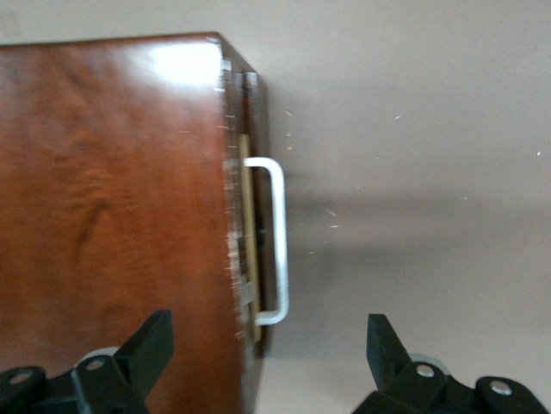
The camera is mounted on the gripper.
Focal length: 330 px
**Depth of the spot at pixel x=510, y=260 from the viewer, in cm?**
It's roughly 46.3 cm from the lens.

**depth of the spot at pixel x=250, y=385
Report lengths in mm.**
I'd estimate 299 mm.

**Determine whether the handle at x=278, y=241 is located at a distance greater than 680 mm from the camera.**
nope

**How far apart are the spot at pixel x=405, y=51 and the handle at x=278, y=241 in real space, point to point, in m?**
0.286 m

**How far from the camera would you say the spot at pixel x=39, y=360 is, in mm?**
Maybe 299 mm.

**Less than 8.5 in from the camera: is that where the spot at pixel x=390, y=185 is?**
nope

